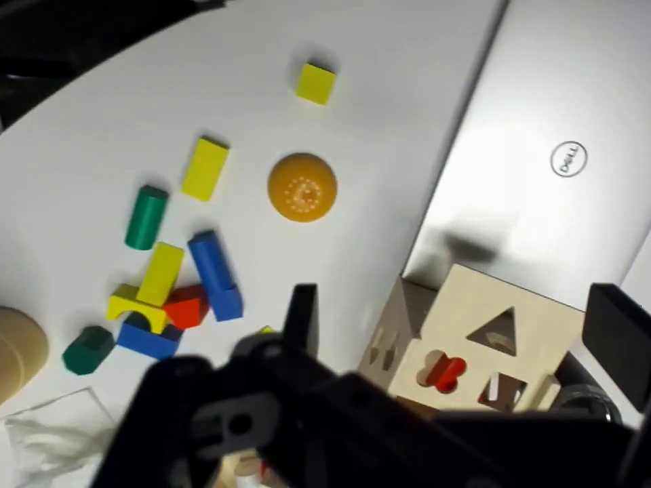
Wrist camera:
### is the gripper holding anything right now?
nothing that can be seen

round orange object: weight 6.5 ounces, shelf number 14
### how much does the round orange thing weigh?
the round orange thing weighs 6.5 ounces.

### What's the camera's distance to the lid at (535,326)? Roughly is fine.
0.41 m

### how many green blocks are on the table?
two

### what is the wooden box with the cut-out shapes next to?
it's next to the silver dell laptop.

